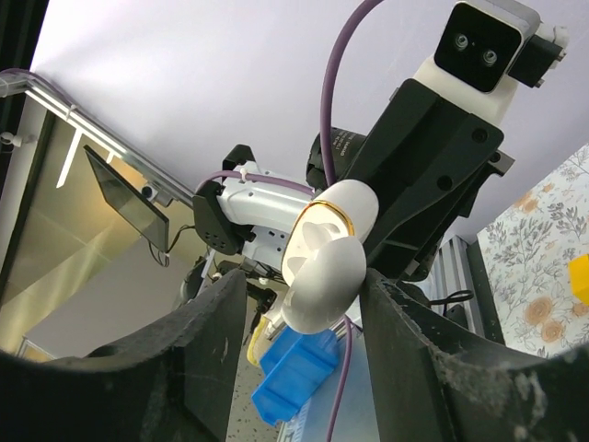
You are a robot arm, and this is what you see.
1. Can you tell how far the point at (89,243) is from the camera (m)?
Approximately 3.41 m.
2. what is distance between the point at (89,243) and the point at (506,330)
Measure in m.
Approximately 3.54 m.
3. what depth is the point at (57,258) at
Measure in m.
Approximately 3.58 m.
